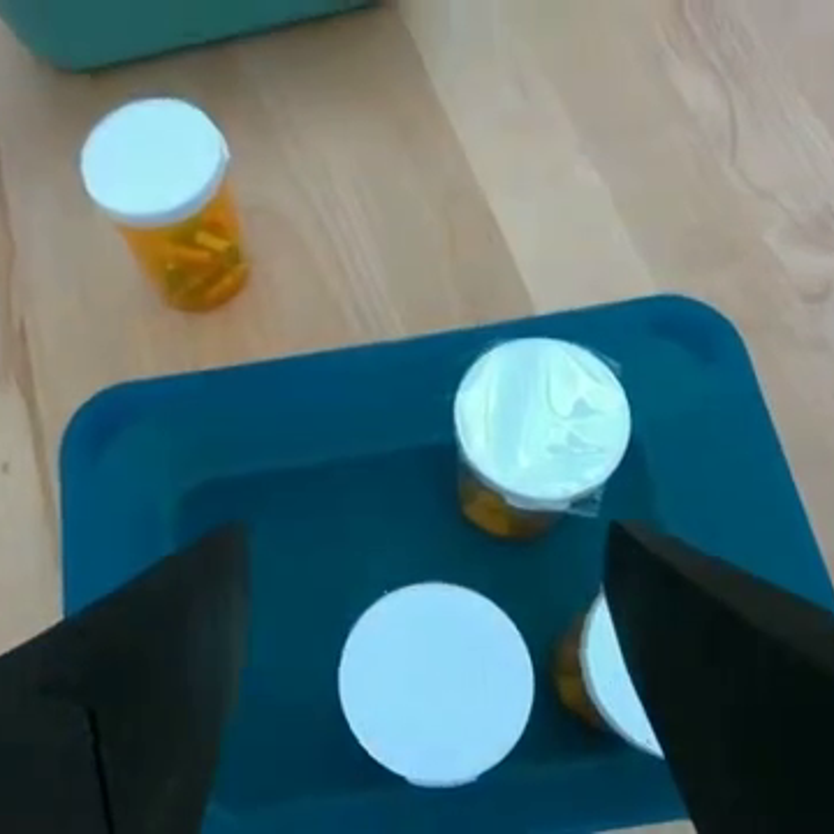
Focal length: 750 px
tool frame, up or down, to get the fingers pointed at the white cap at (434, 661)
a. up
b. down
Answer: b. down
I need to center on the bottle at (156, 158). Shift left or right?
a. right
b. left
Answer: b. left
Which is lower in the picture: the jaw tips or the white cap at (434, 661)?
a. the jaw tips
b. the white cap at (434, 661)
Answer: b. the white cap at (434, 661)
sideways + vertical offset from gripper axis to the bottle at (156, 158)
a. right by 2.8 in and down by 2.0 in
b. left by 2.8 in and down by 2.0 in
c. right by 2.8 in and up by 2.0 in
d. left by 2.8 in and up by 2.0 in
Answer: d. left by 2.8 in and up by 2.0 in
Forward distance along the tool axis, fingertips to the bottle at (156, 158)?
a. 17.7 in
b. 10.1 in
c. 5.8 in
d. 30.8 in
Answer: c. 5.8 in
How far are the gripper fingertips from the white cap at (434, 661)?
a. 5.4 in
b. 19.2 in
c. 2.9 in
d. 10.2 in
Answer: c. 2.9 in
